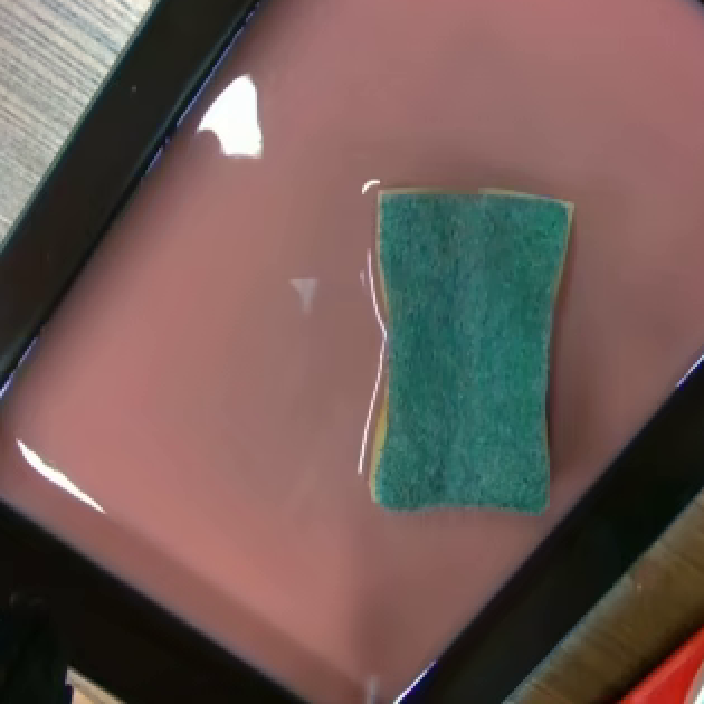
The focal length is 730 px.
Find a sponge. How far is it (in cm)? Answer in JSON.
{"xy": [468, 244], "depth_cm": 19.9}
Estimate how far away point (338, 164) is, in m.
0.217
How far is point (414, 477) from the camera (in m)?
0.216
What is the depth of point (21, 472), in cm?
23.7
